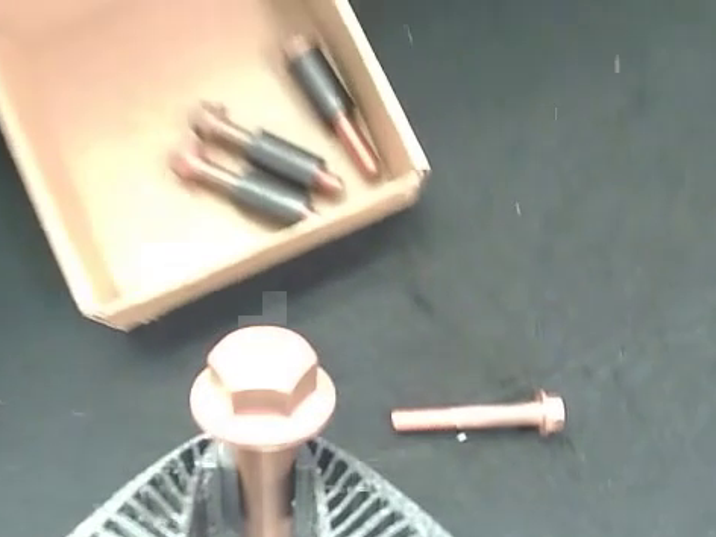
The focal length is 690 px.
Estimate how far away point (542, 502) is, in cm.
30.2
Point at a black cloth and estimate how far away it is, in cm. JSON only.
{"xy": [610, 249], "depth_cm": 31.7}
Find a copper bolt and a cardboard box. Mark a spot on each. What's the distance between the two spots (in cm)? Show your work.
Copper bolt: at (542, 413), depth ≈ 30.5 cm
Cardboard box: at (94, 82), depth ≈ 32.8 cm
Gap across the image ≈ 25.7 cm
Depth gap = 32.8 − 30.5 = 2.3 cm
Total distance = √(gap across the image² + depth gap²) = √(25.7² + 2.3²) = 25.8 cm
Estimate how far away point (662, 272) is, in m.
0.315
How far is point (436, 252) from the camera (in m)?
0.318
